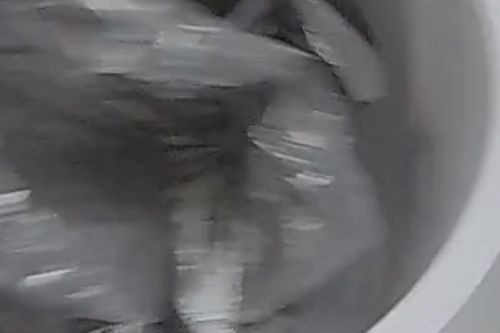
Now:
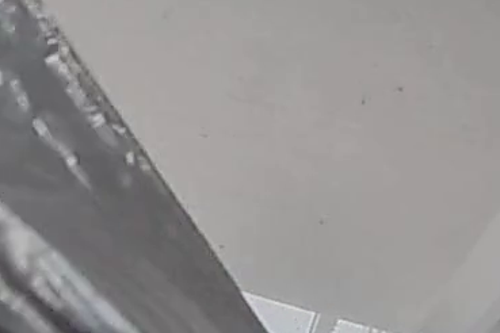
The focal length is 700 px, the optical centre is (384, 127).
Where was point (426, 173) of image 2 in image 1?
out of view
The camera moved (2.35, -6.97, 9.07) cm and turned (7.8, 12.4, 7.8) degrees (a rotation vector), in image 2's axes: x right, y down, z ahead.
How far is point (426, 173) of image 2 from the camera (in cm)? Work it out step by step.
In image 1: out of view, so can't triangulate
Estimated depth ≈ 47.5 cm
